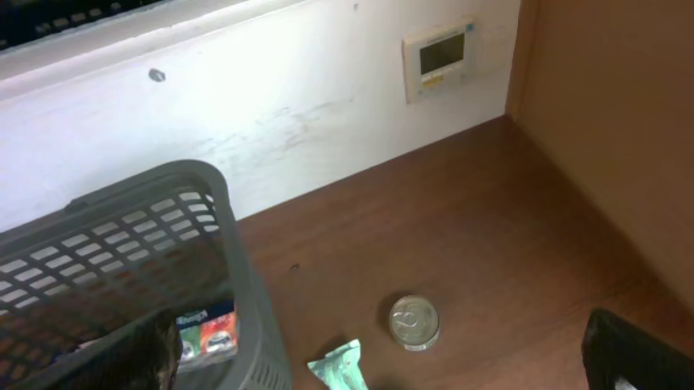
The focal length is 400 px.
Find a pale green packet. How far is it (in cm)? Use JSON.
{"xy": [337, 371], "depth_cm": 53.4}
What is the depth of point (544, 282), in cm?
62.8
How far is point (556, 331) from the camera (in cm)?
58.2
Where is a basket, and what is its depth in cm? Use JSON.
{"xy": [134, 253], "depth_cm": 53.4}
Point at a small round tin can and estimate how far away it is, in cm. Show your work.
Location: (414, 317)
Opposite edges: (414, 295), (414, 350)
Apparent size = 350 - 295 = 55 px
True size ~ 7.7 cm
Depth = focal length * true size / apparent size = 400 * 7.7 / 55 = 56.0 cm
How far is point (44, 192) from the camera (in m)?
0.554
